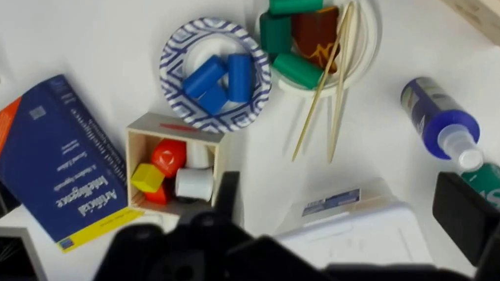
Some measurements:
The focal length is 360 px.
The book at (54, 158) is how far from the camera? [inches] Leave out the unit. 21.8
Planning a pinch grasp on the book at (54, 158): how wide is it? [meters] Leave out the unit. 0.242
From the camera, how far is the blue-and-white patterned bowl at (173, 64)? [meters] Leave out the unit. 0.483
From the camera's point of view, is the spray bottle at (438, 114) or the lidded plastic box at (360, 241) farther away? lidded plastic box
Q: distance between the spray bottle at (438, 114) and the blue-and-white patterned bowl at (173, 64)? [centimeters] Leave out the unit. 33.0
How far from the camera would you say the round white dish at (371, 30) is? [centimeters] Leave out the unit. 45.2
